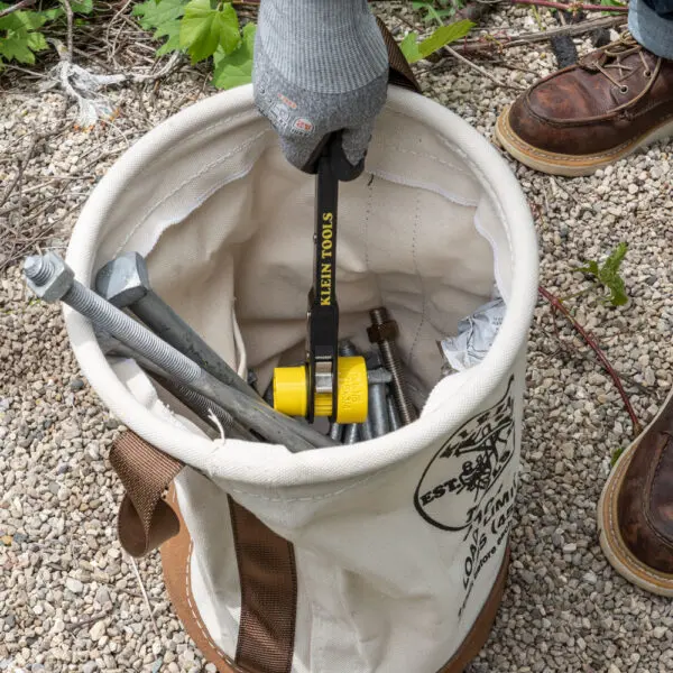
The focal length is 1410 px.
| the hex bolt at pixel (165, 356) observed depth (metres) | 0.914 |
